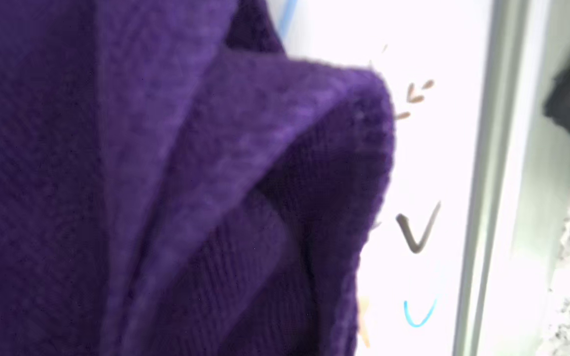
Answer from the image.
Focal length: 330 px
Input: What's the depth to the point at x=388, y=296? (Unit: inches) Digits only.
Output: 5.1
Input: What's the camera depth reading for the point at x=451, y=91? (Unit: inches) Digits only.
Output: 4.4
Input: the point at x=534, y=177 further than 2.5 inches from cam
Return a boolean.
Output: True
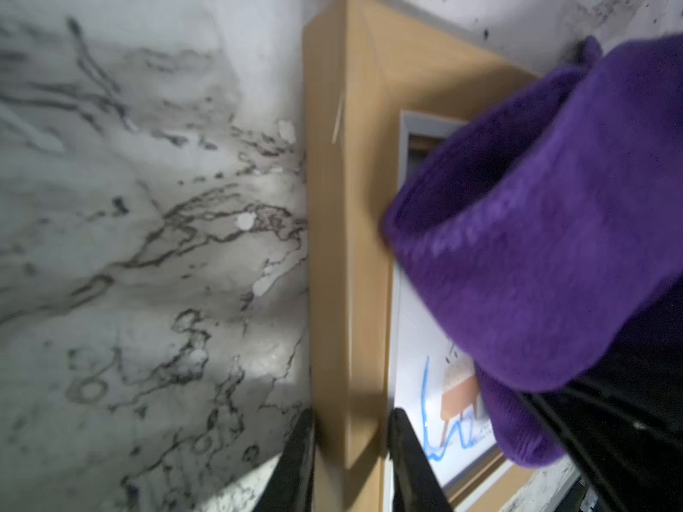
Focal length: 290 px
Input: What's the depth to the point at x=148, y=270? (Unit: inches) Digits only.
Output: 2.5
Input: What's the camera depth reading for the chair drawing at pixel x=458, y=389? (Unit: inches) Digits only.
Output: 5.0
Input: the point at x=283, y=391 further than 9 inches from cam
Return a boolean.
Output: False
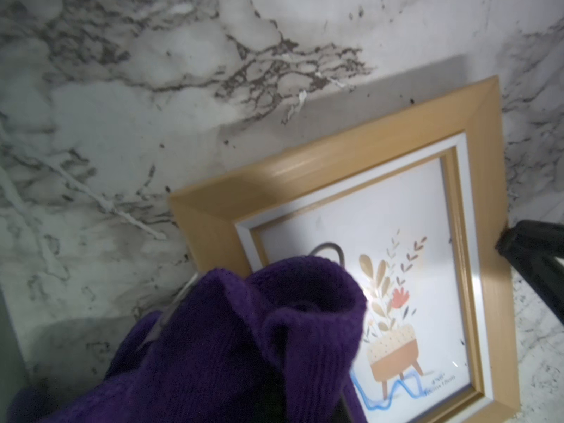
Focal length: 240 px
Input: What's the depth to the table at pixel x=132, y=109? (Unit: inches) Digits only.
Output: 3.5
Input: What's the camera depth reading for the point at x=258, y=184? (Unit: inches) Digits only.
Output: 3.8
Input: the point at x=545, y=265 further than 9 inches from cam
Return a boolean.
Output: False
